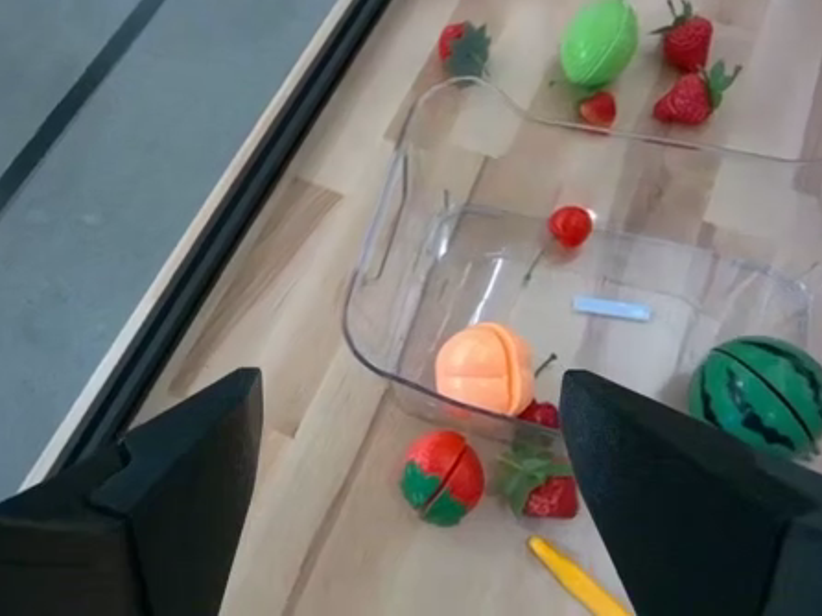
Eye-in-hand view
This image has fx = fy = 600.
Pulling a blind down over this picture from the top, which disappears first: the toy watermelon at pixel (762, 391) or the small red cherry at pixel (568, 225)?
The small red cherry.
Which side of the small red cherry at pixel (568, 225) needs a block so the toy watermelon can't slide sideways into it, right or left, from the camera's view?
Right.
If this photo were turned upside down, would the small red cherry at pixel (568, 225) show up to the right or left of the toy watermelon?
Right.
